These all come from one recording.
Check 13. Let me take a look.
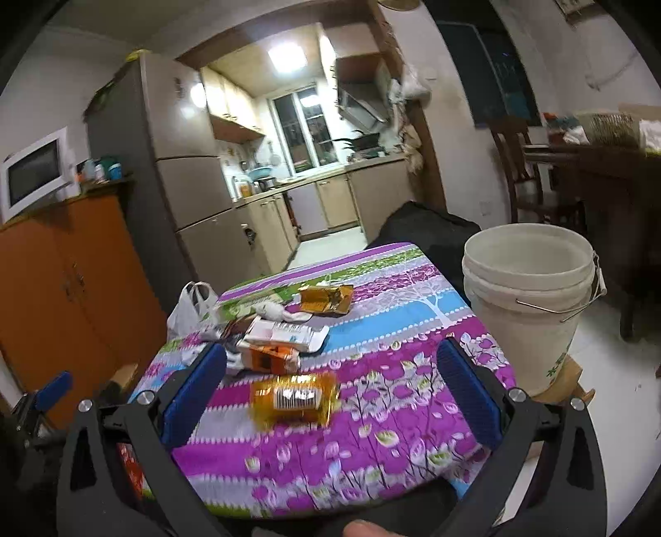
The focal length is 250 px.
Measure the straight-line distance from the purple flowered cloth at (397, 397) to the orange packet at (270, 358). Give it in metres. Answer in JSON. {"value_m": 0.181}
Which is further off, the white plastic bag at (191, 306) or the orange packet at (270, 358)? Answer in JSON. {"value": "white plastic bag"}
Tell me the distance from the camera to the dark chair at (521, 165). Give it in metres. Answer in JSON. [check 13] {"value_m": 1.181}
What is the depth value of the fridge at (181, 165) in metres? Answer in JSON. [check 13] {"value_m": 1.015}
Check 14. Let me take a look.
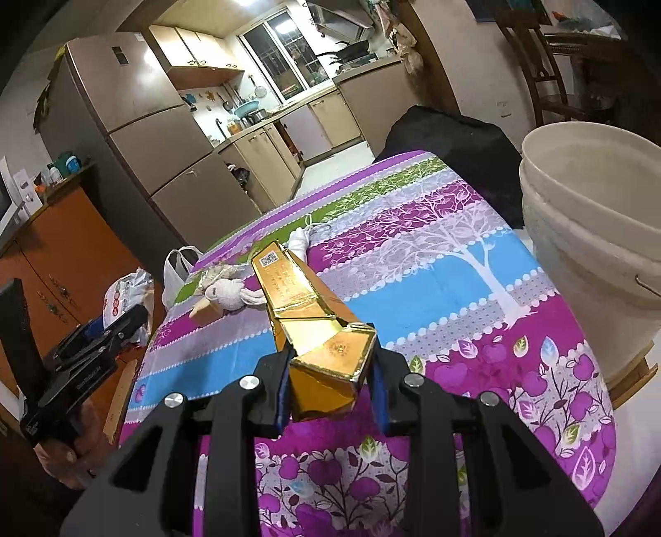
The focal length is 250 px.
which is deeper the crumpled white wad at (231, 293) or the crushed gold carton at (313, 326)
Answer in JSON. {"value": "crumpled white wad"}
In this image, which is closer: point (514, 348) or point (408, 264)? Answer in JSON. {"value": "point (514, 348)"}
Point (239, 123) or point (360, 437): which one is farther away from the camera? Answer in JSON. {"value": "point (239, 123)"}
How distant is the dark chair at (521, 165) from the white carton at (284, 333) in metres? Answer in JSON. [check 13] {"value_m": 1.702}
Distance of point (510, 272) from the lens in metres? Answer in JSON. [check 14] {"value_m": 0.167}
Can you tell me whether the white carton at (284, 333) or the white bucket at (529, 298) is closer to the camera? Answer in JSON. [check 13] {"value": "white bucket"}
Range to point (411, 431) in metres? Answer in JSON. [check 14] {"value_m": 0.063}
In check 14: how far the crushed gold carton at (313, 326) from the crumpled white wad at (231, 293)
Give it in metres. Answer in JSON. {"value_m": 0.224}
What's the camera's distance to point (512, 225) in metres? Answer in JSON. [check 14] {"value_m": 0.835}
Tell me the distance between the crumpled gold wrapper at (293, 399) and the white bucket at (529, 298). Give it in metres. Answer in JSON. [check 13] {"value_m": 0.310}
